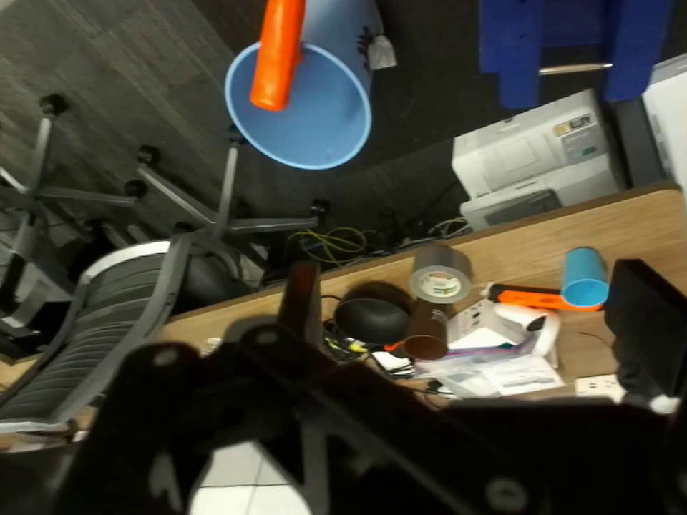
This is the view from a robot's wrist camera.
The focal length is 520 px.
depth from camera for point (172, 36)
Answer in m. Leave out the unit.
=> 1.565
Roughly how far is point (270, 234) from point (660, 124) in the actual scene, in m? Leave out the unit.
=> 1.381
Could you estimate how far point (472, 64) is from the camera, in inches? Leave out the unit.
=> 16.6
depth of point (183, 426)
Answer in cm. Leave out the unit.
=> 9.0
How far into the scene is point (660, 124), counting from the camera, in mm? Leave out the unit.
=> 1039
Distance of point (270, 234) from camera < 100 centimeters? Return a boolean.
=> False
